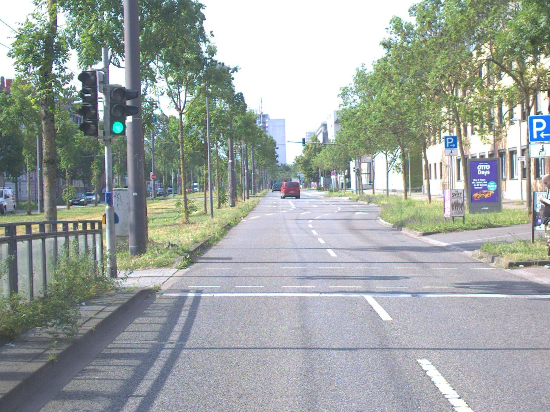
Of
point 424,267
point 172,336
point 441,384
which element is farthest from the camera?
point 424,267

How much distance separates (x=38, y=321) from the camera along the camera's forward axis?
33.7 feet

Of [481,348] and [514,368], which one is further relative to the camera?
[481,348]

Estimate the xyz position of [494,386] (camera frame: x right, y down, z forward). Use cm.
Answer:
(169, 138, 906)

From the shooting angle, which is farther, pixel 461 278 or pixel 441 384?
pixel 461 278

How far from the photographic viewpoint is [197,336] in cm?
1214

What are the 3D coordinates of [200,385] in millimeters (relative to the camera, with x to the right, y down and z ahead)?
(-579, 1393, 9192)

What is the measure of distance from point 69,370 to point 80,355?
21.8 inches

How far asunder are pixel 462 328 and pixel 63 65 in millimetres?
7033

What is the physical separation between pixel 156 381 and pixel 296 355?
71.5 inches

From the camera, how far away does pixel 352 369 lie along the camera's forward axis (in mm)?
10037

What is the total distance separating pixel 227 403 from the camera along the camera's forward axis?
8.41 metres

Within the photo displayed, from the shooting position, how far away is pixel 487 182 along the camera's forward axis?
1921 inches

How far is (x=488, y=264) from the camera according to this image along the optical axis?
919 inches

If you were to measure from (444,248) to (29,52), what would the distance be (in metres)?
15.1

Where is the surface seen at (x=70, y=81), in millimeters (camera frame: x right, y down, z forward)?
(-2869, -1735, 16597)

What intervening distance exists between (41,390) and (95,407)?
0.50m

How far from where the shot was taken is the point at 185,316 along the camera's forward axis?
1399 cm

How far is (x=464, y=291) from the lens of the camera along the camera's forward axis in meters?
17.6

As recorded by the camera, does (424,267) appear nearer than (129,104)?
No

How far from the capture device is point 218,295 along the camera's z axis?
16.8 meters

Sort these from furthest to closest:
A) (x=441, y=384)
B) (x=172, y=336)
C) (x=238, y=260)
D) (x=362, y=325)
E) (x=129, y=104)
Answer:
(x=238, y=260), (x=129, y=104), (x=362, y=325), (x=172, y=336), (x=441, y=384)

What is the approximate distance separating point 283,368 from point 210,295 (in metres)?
6.71
